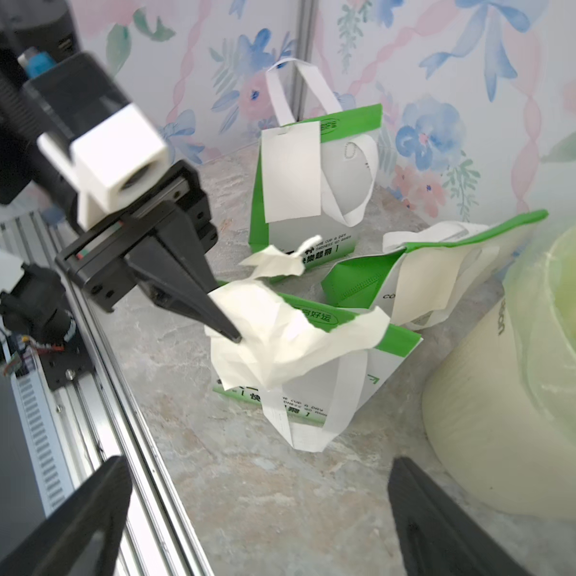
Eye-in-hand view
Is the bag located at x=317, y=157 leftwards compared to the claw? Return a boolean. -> false
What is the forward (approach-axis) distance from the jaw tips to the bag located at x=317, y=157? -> around 0.442 meters
